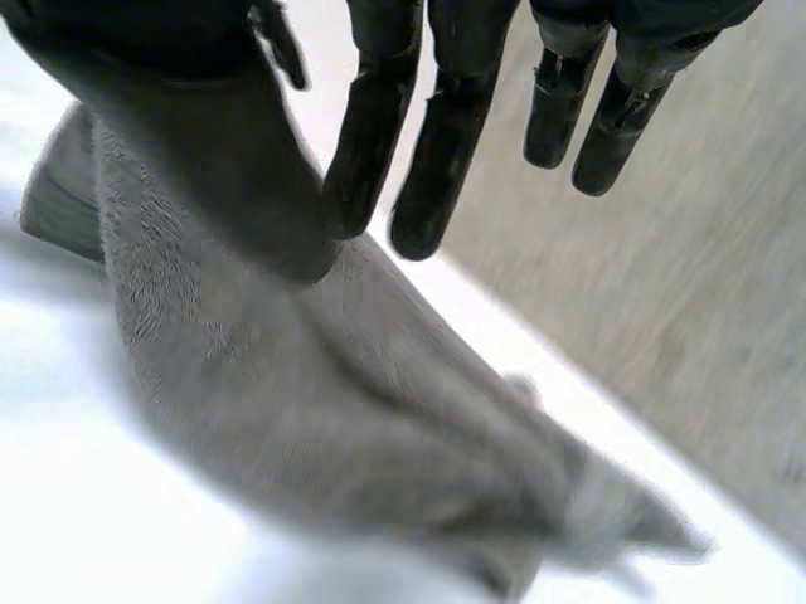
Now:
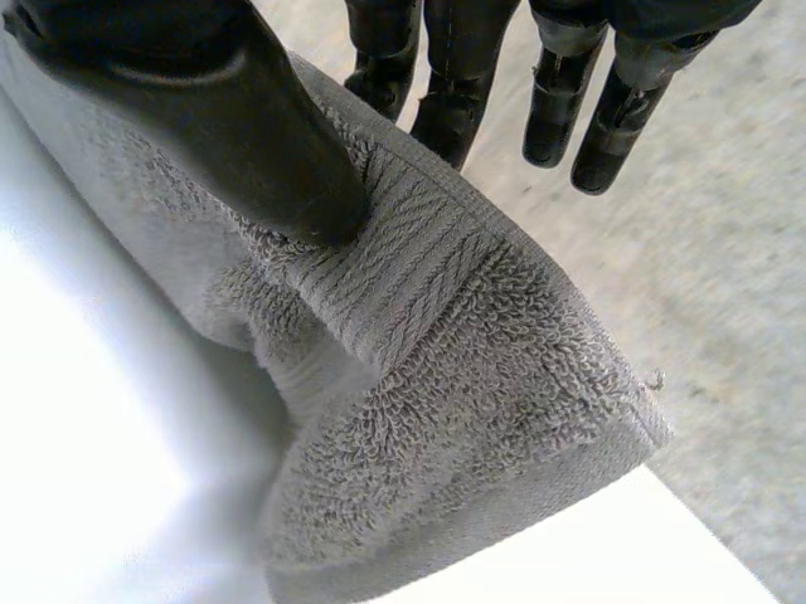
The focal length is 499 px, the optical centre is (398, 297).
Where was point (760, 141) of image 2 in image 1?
out of view
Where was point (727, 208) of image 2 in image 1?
out of view
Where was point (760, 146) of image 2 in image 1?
out of view
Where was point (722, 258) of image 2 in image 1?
out of view
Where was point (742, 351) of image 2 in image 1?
out of view
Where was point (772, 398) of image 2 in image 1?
out of view
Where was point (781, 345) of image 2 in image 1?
out of view
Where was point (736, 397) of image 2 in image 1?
out of view
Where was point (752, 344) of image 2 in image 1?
out of view
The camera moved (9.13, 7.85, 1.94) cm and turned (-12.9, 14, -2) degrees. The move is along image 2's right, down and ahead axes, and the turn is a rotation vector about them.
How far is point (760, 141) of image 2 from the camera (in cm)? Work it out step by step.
Same point in image 1: out of view, so can't triangulate
Estimated depth ≈ 52.0 cm
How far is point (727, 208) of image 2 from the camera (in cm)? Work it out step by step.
Same point in image 1: out of view, so can't triangulate
Estimated depth ≈ 53.8 cm
